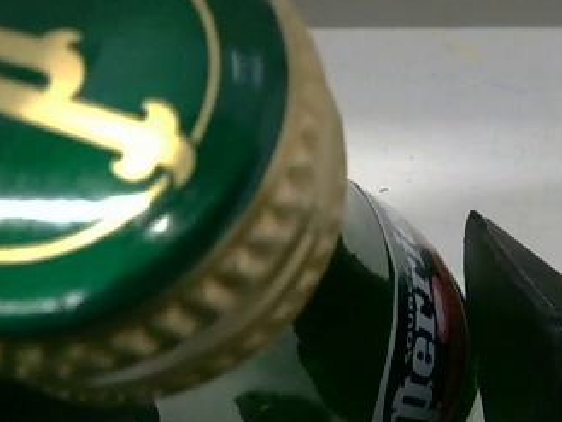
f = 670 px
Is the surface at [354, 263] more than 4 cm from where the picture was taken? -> Yes
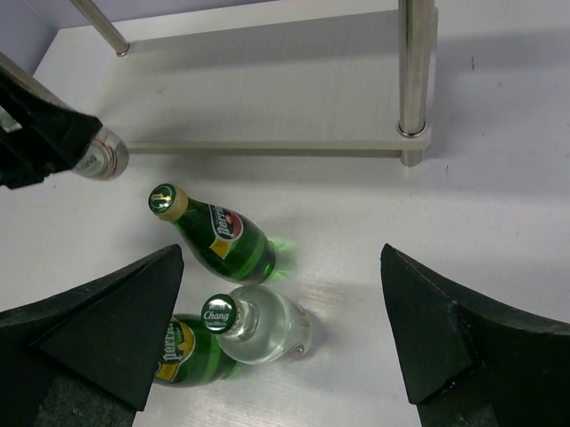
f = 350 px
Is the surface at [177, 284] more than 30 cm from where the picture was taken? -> No
